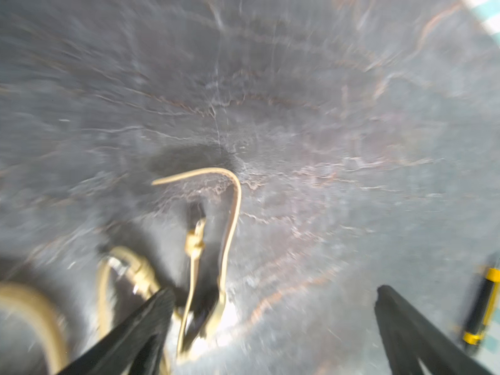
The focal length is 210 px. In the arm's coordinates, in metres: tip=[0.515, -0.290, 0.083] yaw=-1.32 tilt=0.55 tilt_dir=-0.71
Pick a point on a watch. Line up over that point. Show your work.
Watch: pixel (238, 201)
Going straight down, the gripper lands at: (236, 244)
Error right in the image ≈ 0.002 m
Error up in the image ≈ 0.029 m
Image right, in the arm's axes = (cos(yaw), sin(yaw)) = (cos(-1.32), sin(-1.32)) = (0.248, -0.969)
Image up, in the arm's axes = (-sin(yaw), cos(yaw)) = (0.969, 0.248)
Move = error right × image right + error up × image up = 0.002 × (0.248, -0.969) + 0.029 × (0.969, 0.248) = (0.029, 0.005) m
Target = tip + move = (0.515, -0.290) + (0.029, 0.005) = (0.544, -0.285) m
Length of the move = √(0.029² + 0.005²) = 0.029 m
Lined up already (within 0.02 m)? 0.029 ≥ 0.02, so no
